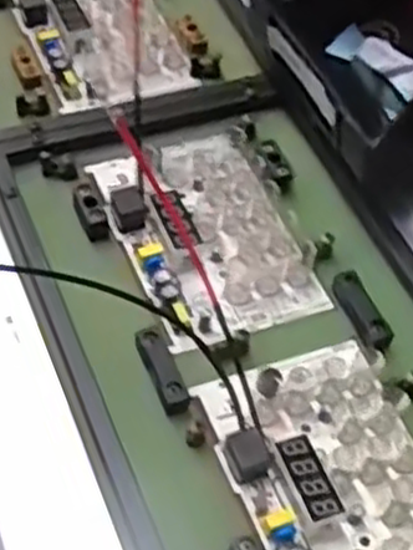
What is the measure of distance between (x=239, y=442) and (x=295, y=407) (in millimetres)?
43

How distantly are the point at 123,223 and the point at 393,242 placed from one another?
0.146m

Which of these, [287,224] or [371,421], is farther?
[287,224]

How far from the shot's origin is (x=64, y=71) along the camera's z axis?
1.777ft

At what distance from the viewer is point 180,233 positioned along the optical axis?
464mm

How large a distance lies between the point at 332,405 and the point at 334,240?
10.0cm

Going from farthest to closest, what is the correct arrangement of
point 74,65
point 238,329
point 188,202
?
point 74,65
point 188,202
point 238,329

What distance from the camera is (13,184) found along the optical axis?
0.495 meters

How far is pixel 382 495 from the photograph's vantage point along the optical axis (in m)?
0.395

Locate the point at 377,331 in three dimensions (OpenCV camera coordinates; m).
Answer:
(0.084, 0.028, 0.438)

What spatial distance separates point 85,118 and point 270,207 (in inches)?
5.01

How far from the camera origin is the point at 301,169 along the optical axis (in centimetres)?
50.6

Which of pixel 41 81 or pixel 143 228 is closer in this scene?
pixel 143 228

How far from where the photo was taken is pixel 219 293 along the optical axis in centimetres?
46.1

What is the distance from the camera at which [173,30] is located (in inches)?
22.51

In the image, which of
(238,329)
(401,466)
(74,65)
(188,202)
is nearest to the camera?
(401,466)

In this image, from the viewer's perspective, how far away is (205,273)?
46.3cm

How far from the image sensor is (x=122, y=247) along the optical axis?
47.5 cm

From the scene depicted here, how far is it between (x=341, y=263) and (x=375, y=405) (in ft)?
0.287

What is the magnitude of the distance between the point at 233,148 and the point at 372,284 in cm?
11.6

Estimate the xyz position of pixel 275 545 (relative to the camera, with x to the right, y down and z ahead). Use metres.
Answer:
(0.030, 0.118, 0.374)

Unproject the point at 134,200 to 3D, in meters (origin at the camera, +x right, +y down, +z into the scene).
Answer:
(-0.039, -0.040, 0.482)
